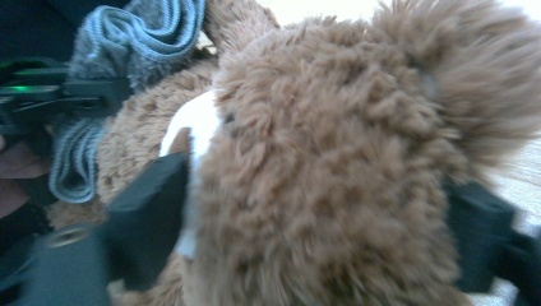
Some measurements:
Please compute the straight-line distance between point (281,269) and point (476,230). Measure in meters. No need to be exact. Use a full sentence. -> The distance of point (281,269) from point (476,230) is about 0.05 m.
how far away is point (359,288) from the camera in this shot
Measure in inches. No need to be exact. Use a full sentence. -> From the viewpoint of this photo, point (359,288) is 3 in away.
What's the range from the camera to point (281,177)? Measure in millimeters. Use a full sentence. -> Point (281,177) sits 78 mm from the camera.
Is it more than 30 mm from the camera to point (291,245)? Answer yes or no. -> yes
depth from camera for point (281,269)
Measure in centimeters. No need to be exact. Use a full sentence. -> Point (281,269) has a depth from the camera of 7 cm.
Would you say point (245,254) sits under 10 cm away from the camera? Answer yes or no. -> yes
